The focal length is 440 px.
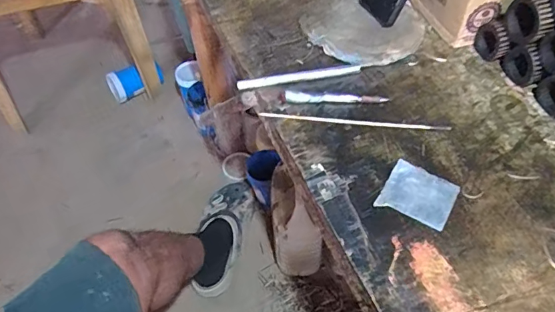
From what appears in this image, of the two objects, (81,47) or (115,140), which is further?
(81,47)

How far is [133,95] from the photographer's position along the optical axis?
1.279m

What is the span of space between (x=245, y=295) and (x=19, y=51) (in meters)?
1.164

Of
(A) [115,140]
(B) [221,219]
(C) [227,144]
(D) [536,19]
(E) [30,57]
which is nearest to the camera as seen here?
(D) [536,19]

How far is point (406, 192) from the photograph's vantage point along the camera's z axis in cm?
46.9

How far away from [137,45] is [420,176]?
917 millimetres

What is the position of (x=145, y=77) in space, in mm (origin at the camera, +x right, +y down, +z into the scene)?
(-374, -222, 1258)

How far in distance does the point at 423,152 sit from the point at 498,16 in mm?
231

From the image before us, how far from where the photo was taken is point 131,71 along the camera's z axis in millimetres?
1265

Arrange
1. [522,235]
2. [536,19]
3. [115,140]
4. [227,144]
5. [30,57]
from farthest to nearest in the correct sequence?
[30,57]
[115,140]
[227,144]
[536,19]
[522,235]

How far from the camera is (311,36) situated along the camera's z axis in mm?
619

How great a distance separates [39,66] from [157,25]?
42.6 centimetres

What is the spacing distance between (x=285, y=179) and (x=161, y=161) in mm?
482

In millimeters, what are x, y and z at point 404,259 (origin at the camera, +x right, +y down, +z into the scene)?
(123, 99, 428)

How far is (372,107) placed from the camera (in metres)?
0.546

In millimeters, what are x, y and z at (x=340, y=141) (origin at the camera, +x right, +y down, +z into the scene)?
(74, -17, 517)

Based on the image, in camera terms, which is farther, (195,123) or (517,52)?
(195,123)

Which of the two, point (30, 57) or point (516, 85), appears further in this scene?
point (30, 57)

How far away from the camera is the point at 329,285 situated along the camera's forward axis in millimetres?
935

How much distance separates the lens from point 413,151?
1.668 ft

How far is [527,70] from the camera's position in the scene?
1.823 feet

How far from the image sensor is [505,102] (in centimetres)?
55.2

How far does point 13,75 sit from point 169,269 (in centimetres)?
112.8
